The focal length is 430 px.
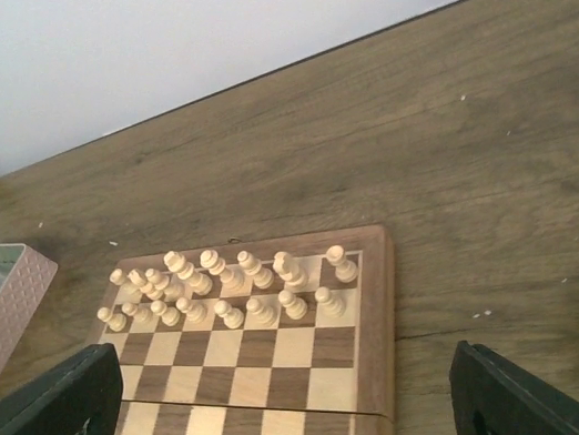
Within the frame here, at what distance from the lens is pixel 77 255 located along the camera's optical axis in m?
0.544

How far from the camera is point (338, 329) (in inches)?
12.27

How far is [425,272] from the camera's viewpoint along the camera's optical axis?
33.7 cm

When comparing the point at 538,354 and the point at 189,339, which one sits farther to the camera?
the point at 189,339

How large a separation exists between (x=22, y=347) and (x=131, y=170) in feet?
0.863

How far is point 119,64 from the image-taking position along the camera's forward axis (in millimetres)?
635

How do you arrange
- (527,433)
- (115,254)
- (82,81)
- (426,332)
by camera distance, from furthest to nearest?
1. (82,81)
2. (115,254)
3. (426,332)
4. (527,433)

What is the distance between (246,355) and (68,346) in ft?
0.790

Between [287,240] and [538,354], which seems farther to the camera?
[287,240]

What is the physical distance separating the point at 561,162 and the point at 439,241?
11.4 centimetres

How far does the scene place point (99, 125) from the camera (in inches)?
28.75

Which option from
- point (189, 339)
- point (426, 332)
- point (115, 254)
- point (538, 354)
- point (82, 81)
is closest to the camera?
point (538, 354)

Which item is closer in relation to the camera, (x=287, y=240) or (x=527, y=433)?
(x=527, y=433)

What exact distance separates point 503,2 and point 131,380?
0.546 m

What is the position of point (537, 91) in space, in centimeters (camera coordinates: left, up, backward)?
(-22.5, 11.4, -39.4)

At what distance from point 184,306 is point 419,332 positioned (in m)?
0.183

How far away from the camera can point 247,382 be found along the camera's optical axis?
315 mm

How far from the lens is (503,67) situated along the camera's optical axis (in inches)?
16.91

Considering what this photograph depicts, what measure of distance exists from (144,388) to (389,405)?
0.197 m

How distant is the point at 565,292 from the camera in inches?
11.37

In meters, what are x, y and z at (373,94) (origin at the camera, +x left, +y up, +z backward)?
(-0.094, 0.138, -0.487)

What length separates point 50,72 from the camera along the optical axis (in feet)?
2.122

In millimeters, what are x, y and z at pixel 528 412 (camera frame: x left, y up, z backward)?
(-37, -31, -68)
